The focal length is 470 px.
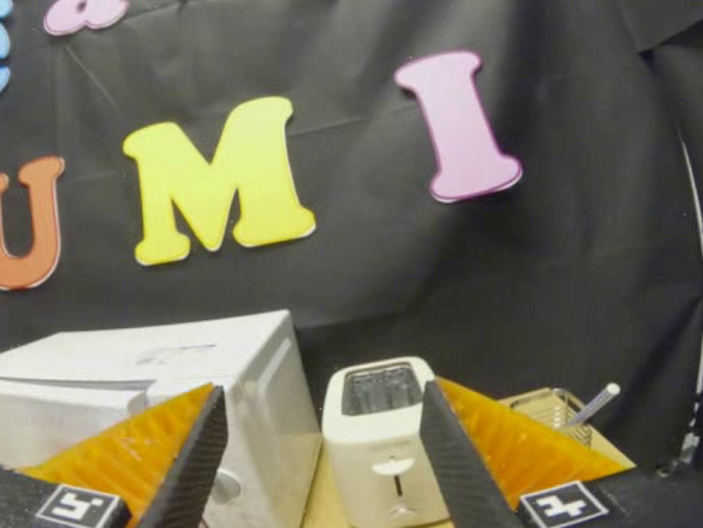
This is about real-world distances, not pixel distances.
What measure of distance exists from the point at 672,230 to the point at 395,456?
27.65 inches

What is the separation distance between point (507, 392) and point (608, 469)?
761mm

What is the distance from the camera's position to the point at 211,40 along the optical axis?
78.2cm

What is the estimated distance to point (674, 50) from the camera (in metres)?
0.579

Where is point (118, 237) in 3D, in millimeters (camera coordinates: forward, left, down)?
(804, 456, -50)

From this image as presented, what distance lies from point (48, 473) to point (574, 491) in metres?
0.116

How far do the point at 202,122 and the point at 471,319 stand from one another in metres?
0.652

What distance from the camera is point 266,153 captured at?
79.6 cm

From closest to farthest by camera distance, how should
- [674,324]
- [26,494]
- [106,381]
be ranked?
[26,494]
[106,381]
[674,324]

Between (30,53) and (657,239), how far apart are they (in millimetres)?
1423

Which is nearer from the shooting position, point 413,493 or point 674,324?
point 413,493

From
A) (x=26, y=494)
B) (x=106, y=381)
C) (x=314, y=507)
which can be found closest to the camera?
(x=26, y=494)

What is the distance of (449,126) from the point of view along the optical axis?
759mm

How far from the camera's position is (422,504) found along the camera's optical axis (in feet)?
1.314

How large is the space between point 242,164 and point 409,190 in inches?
12.20

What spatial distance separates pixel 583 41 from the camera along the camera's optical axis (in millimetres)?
711

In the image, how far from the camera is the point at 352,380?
561mm

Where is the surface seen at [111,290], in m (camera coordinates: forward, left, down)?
(0.808, 0.471, 0.073)

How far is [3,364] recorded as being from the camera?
0.459m

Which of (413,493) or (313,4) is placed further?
(313,4)

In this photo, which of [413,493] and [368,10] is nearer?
[413,493]

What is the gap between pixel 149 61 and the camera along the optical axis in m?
0.785

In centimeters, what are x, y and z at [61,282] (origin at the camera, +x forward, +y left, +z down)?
(80.2, 59.4, 6.1)
